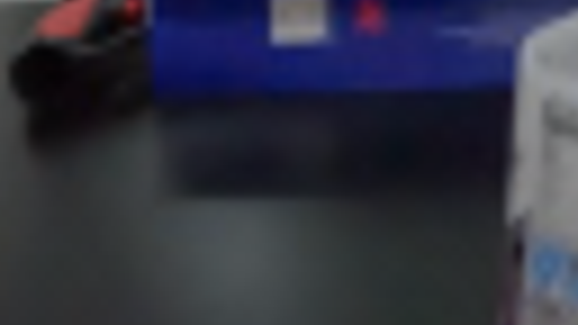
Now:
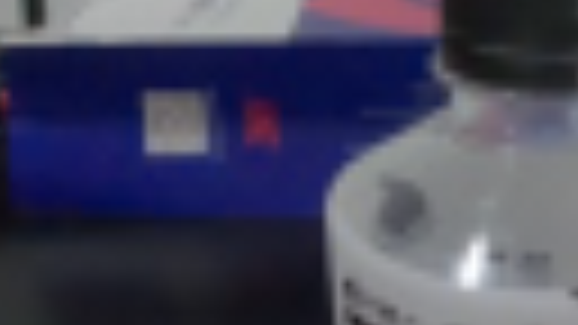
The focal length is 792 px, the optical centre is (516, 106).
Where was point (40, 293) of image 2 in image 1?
[199, 156]
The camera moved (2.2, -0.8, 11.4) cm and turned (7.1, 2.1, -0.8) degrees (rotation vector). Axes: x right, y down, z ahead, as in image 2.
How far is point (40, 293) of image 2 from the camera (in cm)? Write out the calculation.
Same point in image 1: (199, 156)
Lens distortion: too large to triangulate
Depth by eye ≈ 32.7 cm
